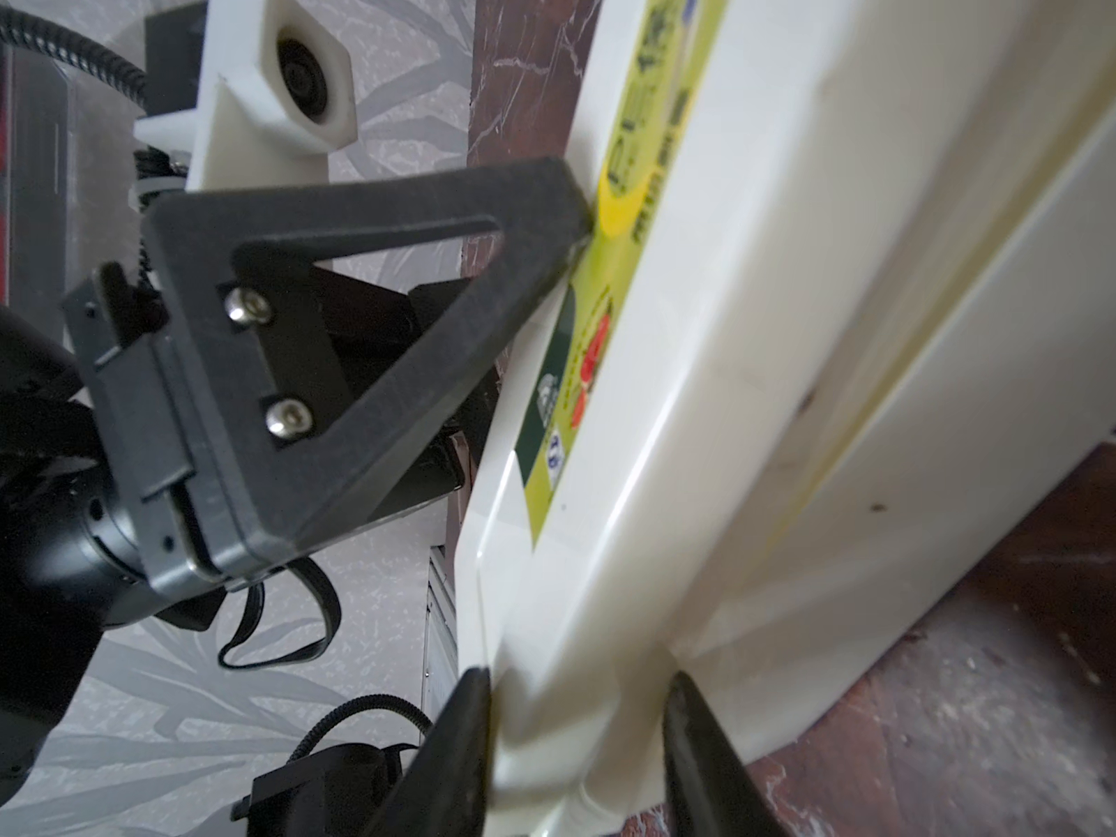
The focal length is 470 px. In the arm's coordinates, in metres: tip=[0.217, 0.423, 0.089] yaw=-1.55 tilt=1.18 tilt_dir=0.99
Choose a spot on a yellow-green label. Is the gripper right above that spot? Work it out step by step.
Yellow-green label: pixel (678, 30)
Where the gripper would land: (831, 629)
Gap right in the image ~ 0.042 m (measured parallel to the ground, though from here the point appears left of the landing spot)
Gap up in the image ~ 0.096 m
Image right, in the arm's axes = (cos(yaw), sin(yaw)) = (cos(-1.55), sin(-1.55)) = (0.021, -1.000)
Image up, in the arm's axes = (-sin(yaw), cos(yaw)) = (1.000, 0.021)
Move = gap right * image right + gap up * image up = 0.042 * (0.021, -1.000) + 0.096 * (1.000, 0.021) = (0.097, -0.040) m
New position = tip + move = (0.217, 0.423) + (0.097, -0.040) = (0.314, 0.383) m
Distance to move = sqrt(0.097**2 + (-0.040)**2) = 0.105 m
Lined up (within 0.02 m)? 0.105 >= 0.02, so no
